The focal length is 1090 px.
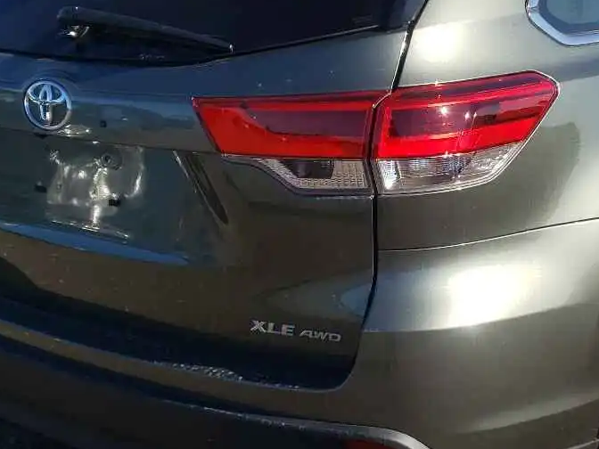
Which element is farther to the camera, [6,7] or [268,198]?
[6,7]

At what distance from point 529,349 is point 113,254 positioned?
3.21 feet

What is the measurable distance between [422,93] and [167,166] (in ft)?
1.97

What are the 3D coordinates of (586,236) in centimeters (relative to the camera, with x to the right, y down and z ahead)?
(66, 3, 244)

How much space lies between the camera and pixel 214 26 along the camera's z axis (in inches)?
95.5

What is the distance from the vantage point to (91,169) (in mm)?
2586

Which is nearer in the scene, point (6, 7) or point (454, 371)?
point (454, 371)

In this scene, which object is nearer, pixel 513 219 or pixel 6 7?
pixel 513 219

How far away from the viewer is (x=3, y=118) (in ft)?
8.91

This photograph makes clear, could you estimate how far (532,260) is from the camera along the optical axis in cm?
235

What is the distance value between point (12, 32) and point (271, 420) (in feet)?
3.99

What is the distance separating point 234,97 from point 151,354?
2.12 feet

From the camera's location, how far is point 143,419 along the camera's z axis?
100 inches

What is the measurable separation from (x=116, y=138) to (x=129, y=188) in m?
0.12

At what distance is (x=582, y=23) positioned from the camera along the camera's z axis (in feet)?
8.53

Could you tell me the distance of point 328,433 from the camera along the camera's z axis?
231 cm

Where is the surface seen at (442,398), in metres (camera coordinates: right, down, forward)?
(0.30, 0.37, 2.29)

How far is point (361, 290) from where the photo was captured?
2274mm

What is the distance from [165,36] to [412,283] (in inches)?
31.2

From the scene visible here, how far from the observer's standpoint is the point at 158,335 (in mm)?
2565

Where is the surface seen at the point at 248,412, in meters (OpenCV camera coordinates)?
(-0.11, 0.41, 2.39)
